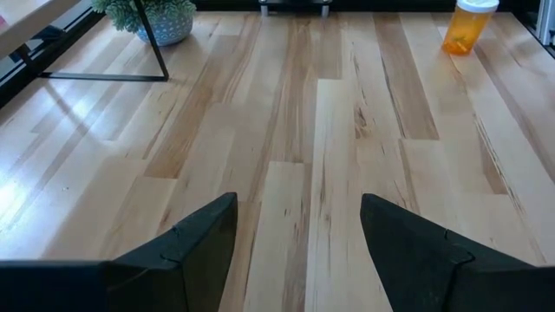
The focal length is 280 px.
Does the orange bottle @ (471, 27) appear on the left or right relative to the tool tip?
Right
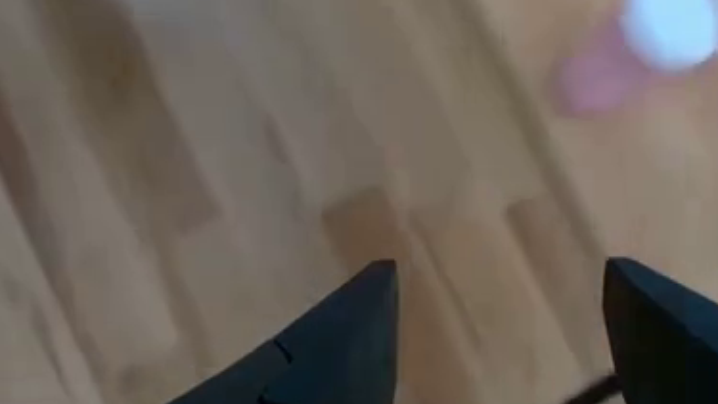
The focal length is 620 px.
Does the pink bottle @ (697, 12) appear on the left or right relative to the tool tip?
Right
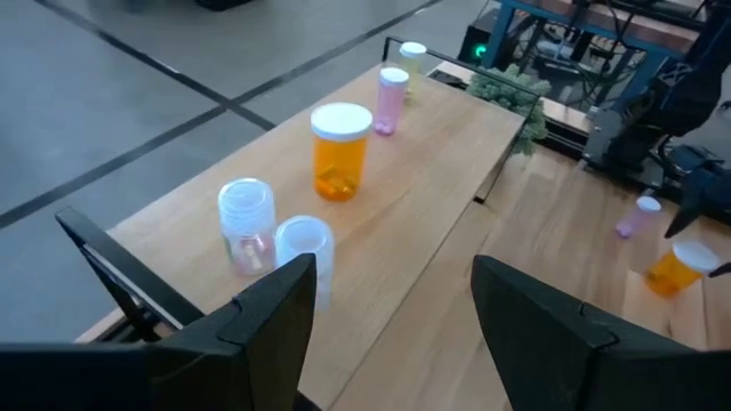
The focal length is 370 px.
Does the pale yellow bottle @ (412, 50) appear on the left or right relative to the tool tip?
Right
